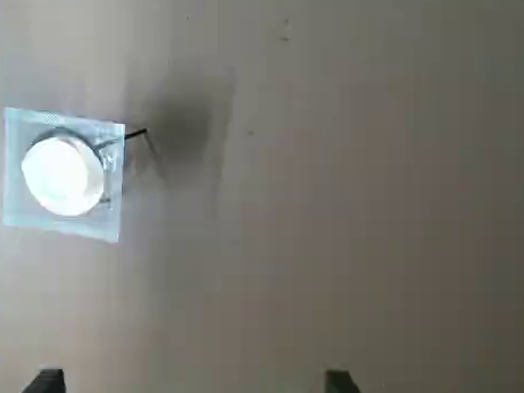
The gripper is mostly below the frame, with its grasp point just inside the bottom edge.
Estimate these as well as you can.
**how much do we translate the arm in the plane at right angles to the fingers to target the crucible seen at (64, 174)
(1) left: 15.5 cm, down: 6.8 cm
(2) left: 15.5 cm, up: 6.8 cm
(3) right: 15.5 cm, up: 6.8 cm
(4) right: 15.5 cm, down: 6.8 cm**
2

**Along the gripper's pointing direction, would the crucible seen at (64, 174) lie beyond a 70 cm advance?
(1) No
(2) Yes**
1

